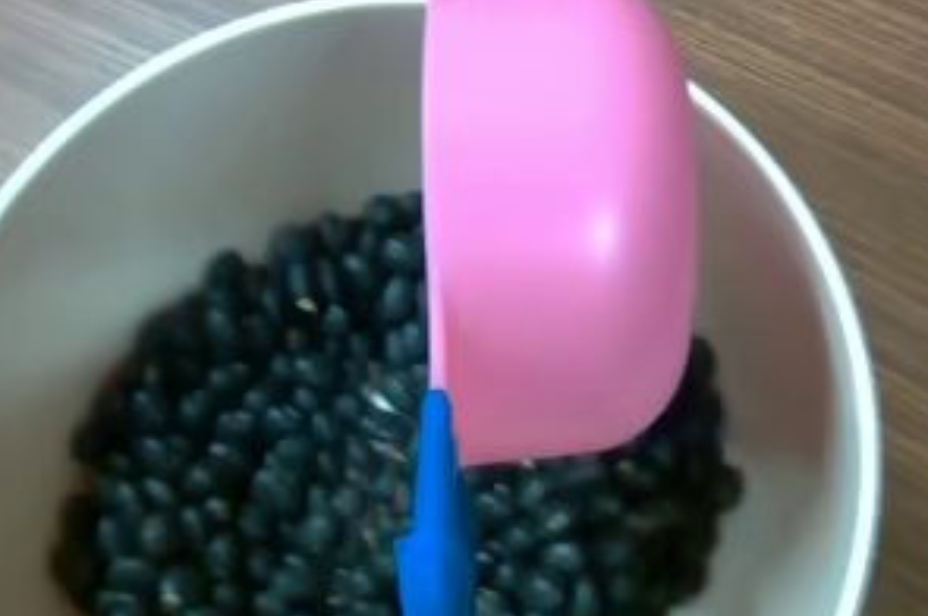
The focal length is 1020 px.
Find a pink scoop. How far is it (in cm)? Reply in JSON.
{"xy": [555, 105], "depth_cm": 12.8}
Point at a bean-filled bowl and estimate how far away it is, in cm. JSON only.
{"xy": [165, 378], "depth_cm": 22.2}
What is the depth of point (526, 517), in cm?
20.8
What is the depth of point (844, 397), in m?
0.157
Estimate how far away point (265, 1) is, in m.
0.310
